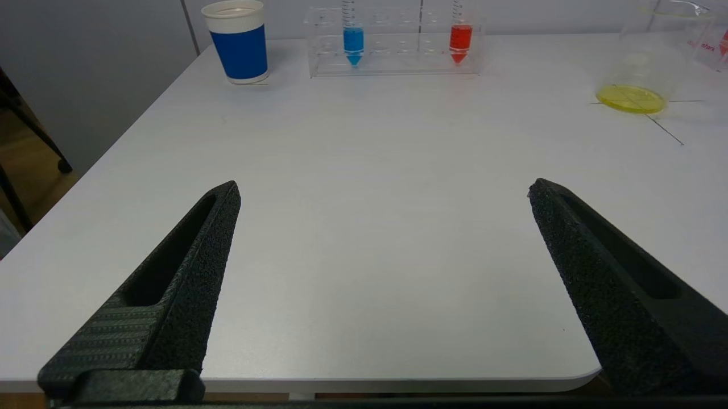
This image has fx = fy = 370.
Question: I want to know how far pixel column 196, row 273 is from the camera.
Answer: about 86 mm

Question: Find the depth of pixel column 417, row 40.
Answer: about 592 mm

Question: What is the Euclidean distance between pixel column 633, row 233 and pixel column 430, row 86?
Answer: about 304 mm

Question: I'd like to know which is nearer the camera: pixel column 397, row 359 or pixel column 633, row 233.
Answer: pixel column 397, row 359

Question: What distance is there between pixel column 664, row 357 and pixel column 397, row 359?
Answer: about 171 mm

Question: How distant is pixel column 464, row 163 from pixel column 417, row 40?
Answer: about 321 mm

